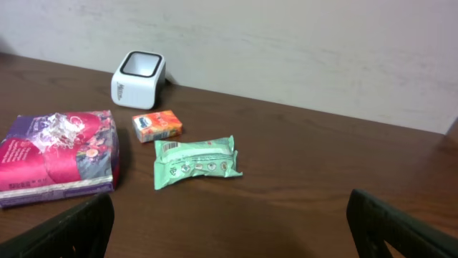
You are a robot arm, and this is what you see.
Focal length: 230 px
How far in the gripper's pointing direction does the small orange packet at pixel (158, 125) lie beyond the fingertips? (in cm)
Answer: 28.4 centimeters
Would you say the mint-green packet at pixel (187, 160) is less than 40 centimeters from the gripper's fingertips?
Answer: yes
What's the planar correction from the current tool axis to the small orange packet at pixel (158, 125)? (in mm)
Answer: left by 117 millimeters; down by 88 millimeters
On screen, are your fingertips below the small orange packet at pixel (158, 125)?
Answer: yes
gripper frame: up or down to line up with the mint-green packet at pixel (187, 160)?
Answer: down
